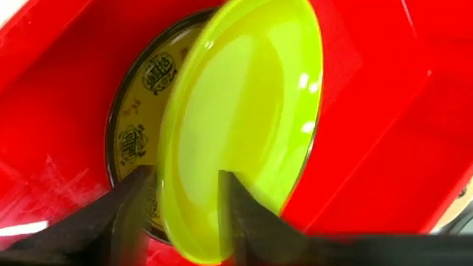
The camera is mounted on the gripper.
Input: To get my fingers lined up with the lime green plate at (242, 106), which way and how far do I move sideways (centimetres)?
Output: Right by 3.0 centimeters.
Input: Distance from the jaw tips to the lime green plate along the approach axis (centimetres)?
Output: 6.6 centimeters.
